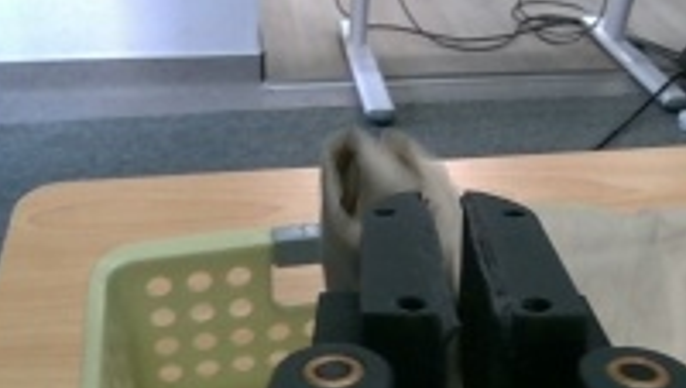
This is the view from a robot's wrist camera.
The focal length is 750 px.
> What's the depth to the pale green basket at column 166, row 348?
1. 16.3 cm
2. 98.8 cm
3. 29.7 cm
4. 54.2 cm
3.
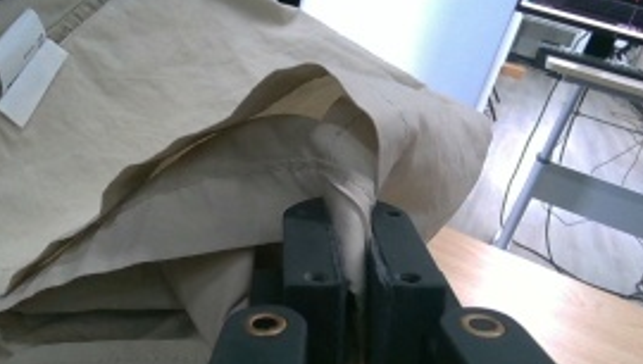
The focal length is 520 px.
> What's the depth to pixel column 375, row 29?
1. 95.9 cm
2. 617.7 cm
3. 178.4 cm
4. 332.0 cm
3.
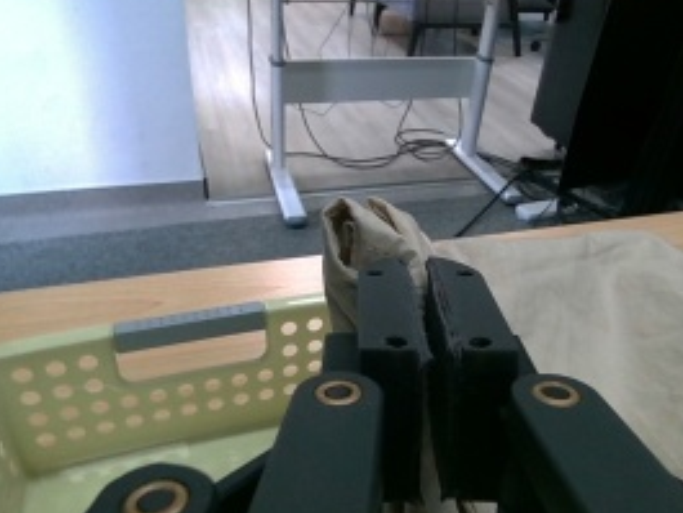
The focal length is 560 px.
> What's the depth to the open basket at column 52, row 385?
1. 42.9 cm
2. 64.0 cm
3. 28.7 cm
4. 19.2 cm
3.
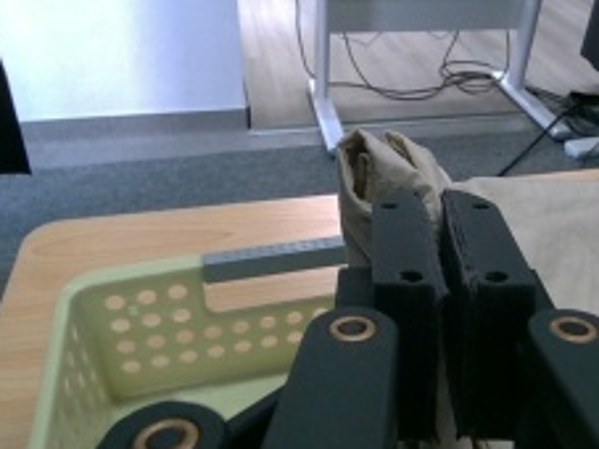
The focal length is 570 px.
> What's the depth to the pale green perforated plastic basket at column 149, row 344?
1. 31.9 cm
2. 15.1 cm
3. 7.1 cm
1.
